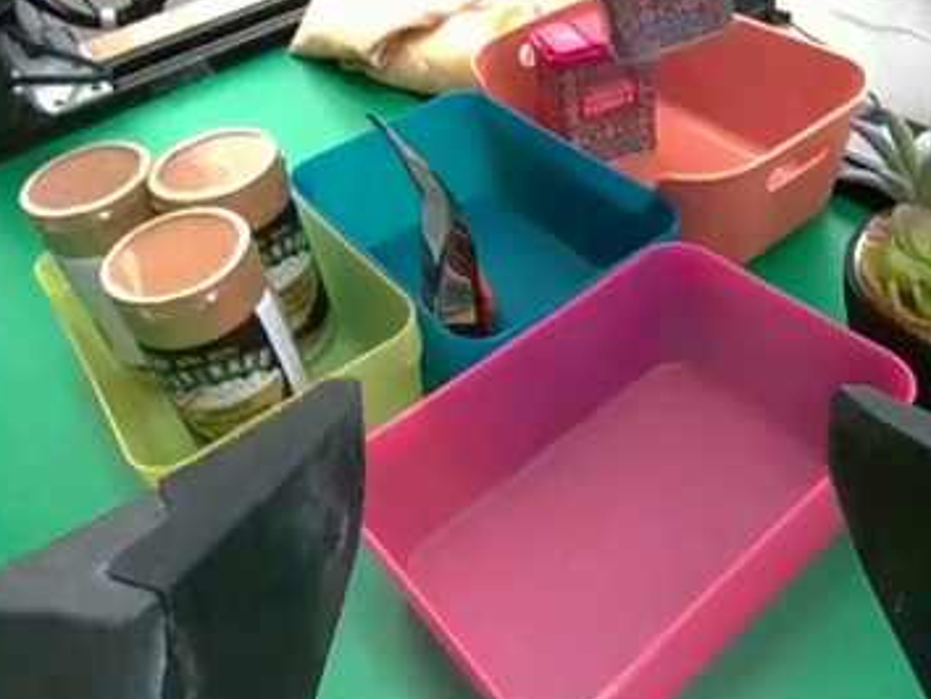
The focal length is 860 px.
By how much, and which way, is the red spice packet seen at 456,295 off to the side of the gripper, in inches?
=> 1.7 inches to the left
Sideways, where's the small cork-topped jar seen at 188,290 compared to the fingertips, in inches?
=> 5.3 inches to the left
Tool tip moves 3.5 inches along its heading. Still short of the pink tray seen at 603,511 afterwards? (Y/N)
=> Y
the red-lidded container seen at 598,90 less than 27 inches from the end effector fingertips
(Y/N)
=> Y
What's the distance to the small cork-topped jar seen at 188,290 from the camera position, in inches?
=> 12.5 inches
How much reach is still needed along the approach axis to get level with the red spice packet seen at 456,295, in inches?
=> 10.8 inches
